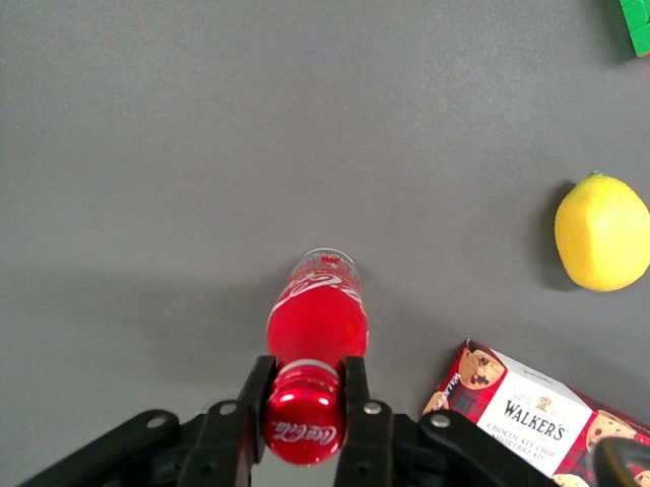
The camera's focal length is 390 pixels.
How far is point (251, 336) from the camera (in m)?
0.310
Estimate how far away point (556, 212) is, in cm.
30.0
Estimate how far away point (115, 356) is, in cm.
31.0
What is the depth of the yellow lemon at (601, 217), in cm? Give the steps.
True span ≈ 8.2 cm
Edges: (601, 174), (601, 291)
Span in pixels = 291 − 174 = 117 px
Distance from the camera = focal length × true span / span in pixels = 390 × 8.2 / 117 = 27.3 cm
